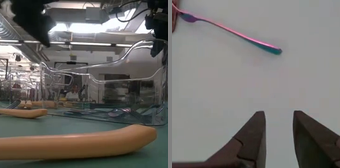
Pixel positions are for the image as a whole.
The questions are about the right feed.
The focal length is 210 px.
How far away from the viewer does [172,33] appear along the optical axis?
33.0cm

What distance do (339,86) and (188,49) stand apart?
0.234 meters

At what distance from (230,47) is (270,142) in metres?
0.153

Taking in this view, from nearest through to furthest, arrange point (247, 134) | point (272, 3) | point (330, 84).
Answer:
point (247, 134), point (330, 84), point (272, 3)

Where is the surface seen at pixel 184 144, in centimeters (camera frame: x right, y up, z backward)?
(-10.4, -8.9, -29.9)

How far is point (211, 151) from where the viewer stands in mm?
293

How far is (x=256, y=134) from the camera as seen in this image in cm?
7.7

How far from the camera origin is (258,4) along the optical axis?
32.4cm

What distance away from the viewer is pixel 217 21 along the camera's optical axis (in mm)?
326

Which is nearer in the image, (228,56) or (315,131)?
(315,131)

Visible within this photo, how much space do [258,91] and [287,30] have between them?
102mm

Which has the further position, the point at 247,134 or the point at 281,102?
the point at 281,102

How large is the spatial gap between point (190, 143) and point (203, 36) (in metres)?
0.164

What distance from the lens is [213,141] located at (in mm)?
295

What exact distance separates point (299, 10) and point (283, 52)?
0.072 meters

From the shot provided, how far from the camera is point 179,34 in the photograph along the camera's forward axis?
32.8cm

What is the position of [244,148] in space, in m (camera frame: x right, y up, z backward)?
(-0.004, -0.021, -0.067)

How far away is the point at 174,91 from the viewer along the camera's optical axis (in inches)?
12.34

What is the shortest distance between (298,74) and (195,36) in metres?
0.172

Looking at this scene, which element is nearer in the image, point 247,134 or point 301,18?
point 247,134

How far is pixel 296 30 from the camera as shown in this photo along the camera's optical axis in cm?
31.1

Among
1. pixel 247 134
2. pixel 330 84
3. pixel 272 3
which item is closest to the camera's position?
pixel 247 134

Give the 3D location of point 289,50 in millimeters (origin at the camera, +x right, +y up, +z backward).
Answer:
(50, 50, -307)
